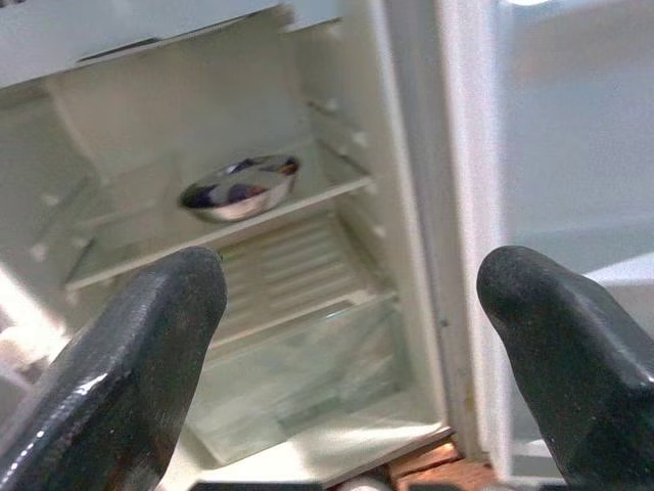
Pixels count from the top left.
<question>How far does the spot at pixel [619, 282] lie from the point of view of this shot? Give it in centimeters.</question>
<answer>32.2 centimeters</answer>
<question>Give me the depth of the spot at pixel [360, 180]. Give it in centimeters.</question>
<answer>51.2 centimeters</answer>
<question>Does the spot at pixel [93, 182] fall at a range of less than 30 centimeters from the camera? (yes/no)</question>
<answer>no</answer>
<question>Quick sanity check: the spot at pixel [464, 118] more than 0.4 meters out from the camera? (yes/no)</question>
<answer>no</answer>
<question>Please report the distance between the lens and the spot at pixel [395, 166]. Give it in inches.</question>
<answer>16.9 inches</answer>
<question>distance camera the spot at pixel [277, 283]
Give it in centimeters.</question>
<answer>65.0 centimeters</answer>
